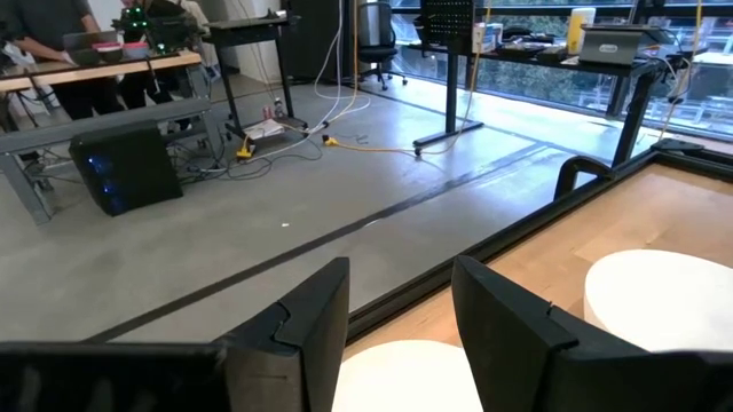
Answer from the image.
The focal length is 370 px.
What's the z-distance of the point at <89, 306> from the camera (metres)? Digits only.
1.7
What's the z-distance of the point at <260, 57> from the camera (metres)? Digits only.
4.8
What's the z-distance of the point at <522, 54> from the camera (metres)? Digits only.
2.0
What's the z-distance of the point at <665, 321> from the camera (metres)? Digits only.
0.3
